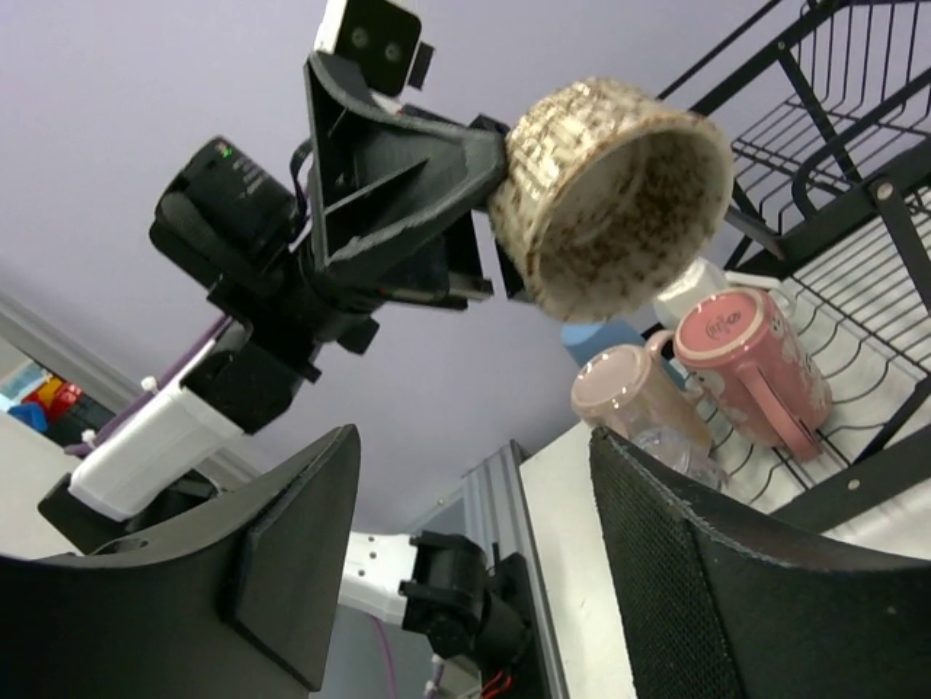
What's the sideways correction so the jaws line up with the salmon cup at [633, 401]? Give it in inches.
5.2 in to the right
If you want to line up with the pink mug at [749, 364], is it a left or a right move?
right
Work out how far left or right the rack at [844, 219] is from the claw. Give it in inches.
7.7 in to the right
Moving forward 14 in along where it's aimed, does the hand stay short of the rack at [844, 219]? Yes or no?
no
